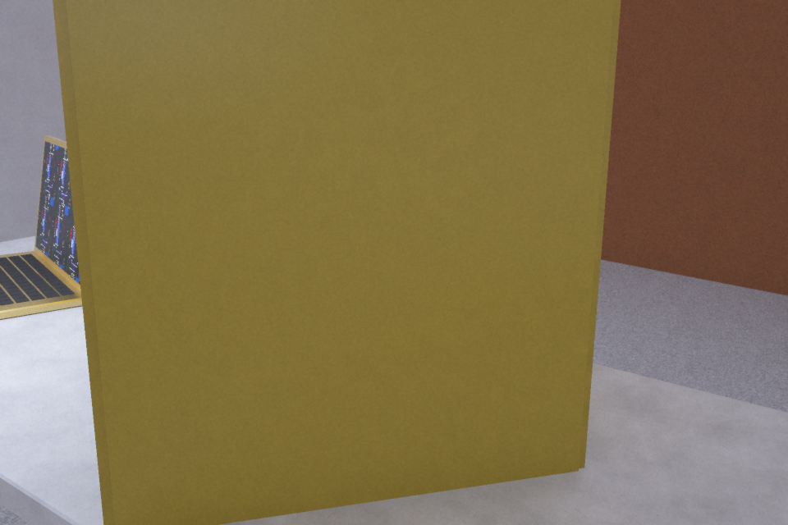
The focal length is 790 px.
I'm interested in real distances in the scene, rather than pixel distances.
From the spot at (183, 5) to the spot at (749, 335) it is 329 cm.
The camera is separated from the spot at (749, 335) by 331 cm.
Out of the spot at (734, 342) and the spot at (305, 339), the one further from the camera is the spot at (734, 342).
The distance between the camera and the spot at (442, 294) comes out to 57 cm.
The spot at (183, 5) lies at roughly 48 cm from the camera.
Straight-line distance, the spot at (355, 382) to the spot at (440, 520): 12 cm.
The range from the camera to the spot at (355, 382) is 57 cm.
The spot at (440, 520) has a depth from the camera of 58 cm.
